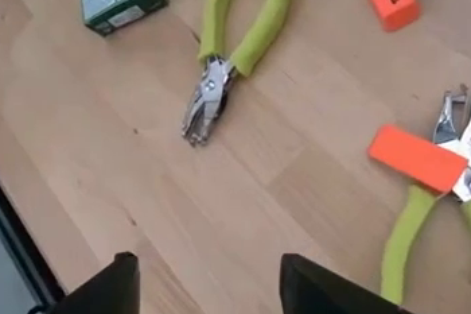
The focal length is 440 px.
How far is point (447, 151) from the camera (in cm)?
23.5
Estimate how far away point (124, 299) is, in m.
0.08
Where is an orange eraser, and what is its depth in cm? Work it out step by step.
Position in the image: (432, 163)
Edges: (375, 136), (458, 178)
Size in the image = √((458 − 375)² + (178 − 136)²) = 93 px
Actual size ≈ 5.1 cm
Depth = focal length × actual size ÷ size in the image = 440 × 5.1 ÷ 93 = 24.1 cm
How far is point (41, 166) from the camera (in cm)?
41.0
